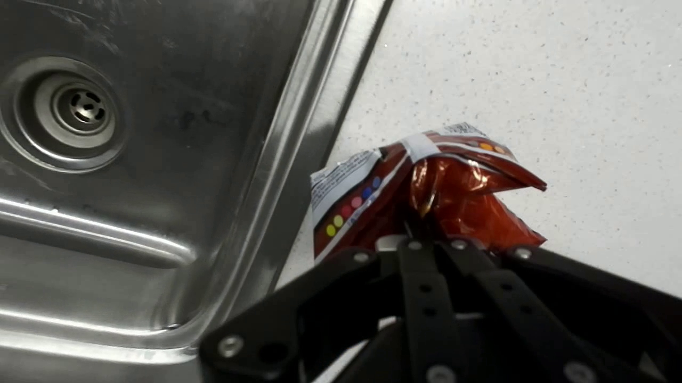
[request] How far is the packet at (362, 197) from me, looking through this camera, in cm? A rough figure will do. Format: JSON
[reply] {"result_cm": 16}
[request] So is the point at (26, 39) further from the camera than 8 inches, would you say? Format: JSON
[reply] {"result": true}
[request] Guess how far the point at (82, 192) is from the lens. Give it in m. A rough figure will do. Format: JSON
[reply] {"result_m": 0.41}
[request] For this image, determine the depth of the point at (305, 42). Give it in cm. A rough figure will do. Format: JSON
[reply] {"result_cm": 28}
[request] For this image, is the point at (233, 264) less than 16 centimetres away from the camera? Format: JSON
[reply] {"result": false}
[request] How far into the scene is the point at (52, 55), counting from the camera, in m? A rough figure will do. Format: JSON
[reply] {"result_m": 0.37}
